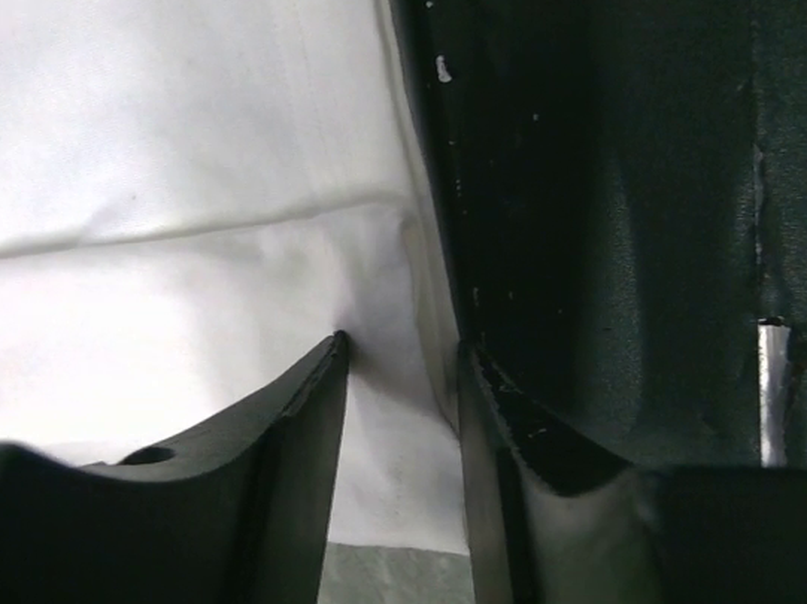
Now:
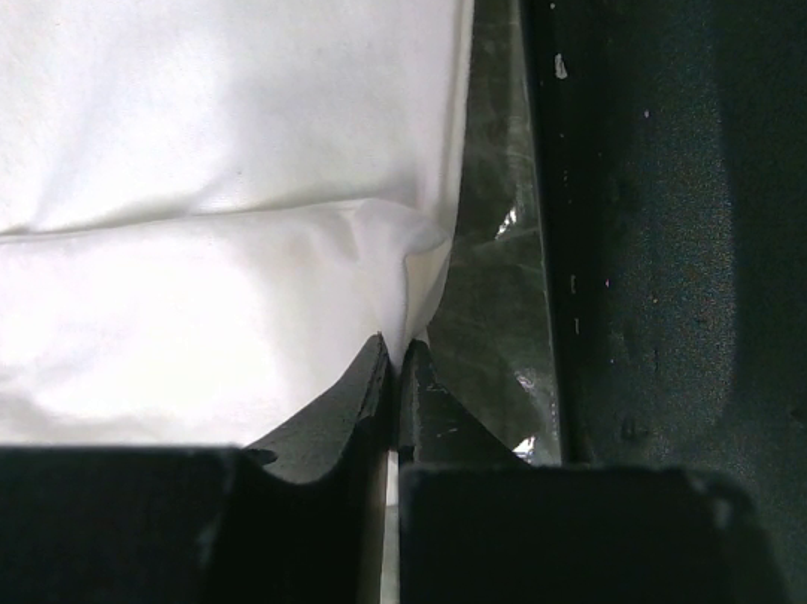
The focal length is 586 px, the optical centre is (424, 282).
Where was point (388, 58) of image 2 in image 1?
[264, 68]
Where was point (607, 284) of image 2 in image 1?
[511, 296]
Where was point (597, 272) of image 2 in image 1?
[499, 284]
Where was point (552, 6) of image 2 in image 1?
[429, 5]
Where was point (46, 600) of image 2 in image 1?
on the gripper
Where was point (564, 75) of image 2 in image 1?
[447, 78]
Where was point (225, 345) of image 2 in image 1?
[130, 375]
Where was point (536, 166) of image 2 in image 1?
[427, 176]
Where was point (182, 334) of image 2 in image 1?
[85, 367]
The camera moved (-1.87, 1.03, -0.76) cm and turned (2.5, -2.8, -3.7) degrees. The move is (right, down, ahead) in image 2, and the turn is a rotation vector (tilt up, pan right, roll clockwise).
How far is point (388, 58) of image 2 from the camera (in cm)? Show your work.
Same point in image 1: (264, 68)
Lens distortion: small
Without the rotation = (264, 68) rotated by (-2.5, 2.8, 3.7) degrees = (309, 90)
Disparity in x = 309 − 388 = -79 px
Pixels from centre = 309 − 424 = -115 px
Depth = (focal length × move right − pixels from centre × move ahead) / disparity = (586 × (-1.87) − (-115) × (-0.76)) / (-79) = (-1095.82 − 87.4) / (-79) = -1183.22 / (-79) = 15.0 cm
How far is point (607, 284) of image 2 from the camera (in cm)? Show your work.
Same point in image 1: (511, 296)
Lens distortion: small
Without the rotation = (511, 296) rotated by (-2.5, 2.8, 3.7) degrees = (539, 328)
Disparity in x = 539 − 607 = -68 px
Pixels from centre = 539 − 424 = 115 px
Depth = (focal length × move right − pixels from centre × move ahead) / disparity = (586 × (-1.87) − 115 × (-0.76)) / (-68) = (-1095.82 − (-87.4)) / (-68) = -1008.42 / (-68) = 14.8 cm
